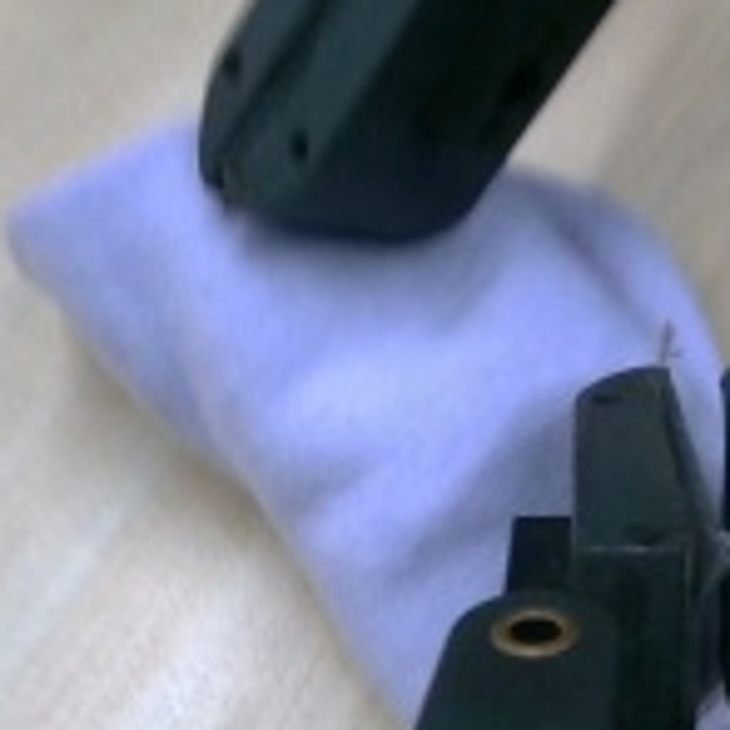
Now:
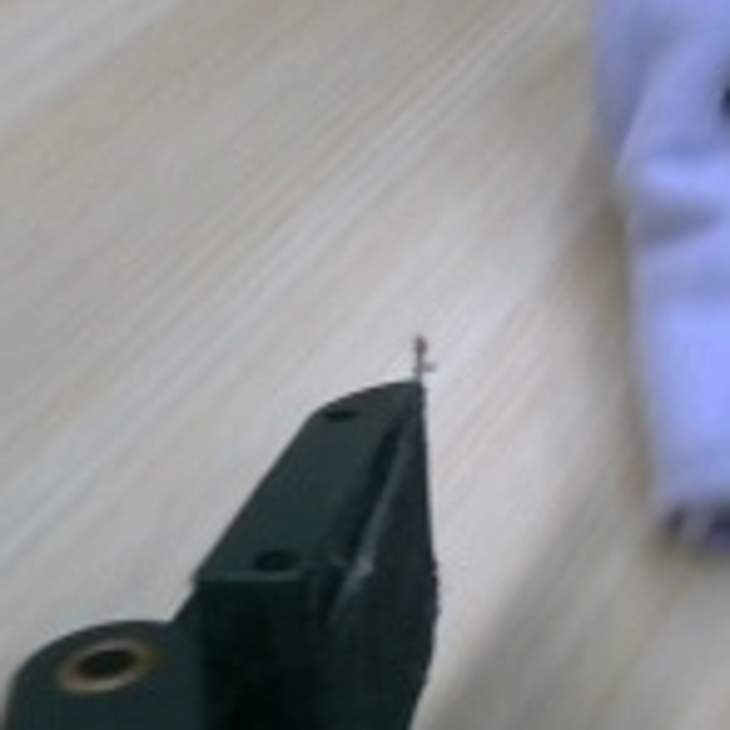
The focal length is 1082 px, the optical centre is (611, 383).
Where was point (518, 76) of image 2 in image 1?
hidden
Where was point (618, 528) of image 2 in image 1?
out of view
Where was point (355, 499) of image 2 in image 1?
on the gripper
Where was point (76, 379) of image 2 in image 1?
out of view
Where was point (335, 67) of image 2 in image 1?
out of view
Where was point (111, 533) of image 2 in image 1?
out of view
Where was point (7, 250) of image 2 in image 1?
out of view
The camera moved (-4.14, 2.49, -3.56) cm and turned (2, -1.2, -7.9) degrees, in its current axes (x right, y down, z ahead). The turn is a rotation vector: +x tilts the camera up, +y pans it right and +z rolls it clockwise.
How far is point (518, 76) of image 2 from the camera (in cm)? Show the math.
In image 1: hidden, so can't triangulate
Estimated depth ≈ 19.1 cm
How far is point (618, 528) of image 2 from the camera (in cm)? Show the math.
In image 1: out of view, so can't triangulate
Estimated depth ≈ 14.9 cm
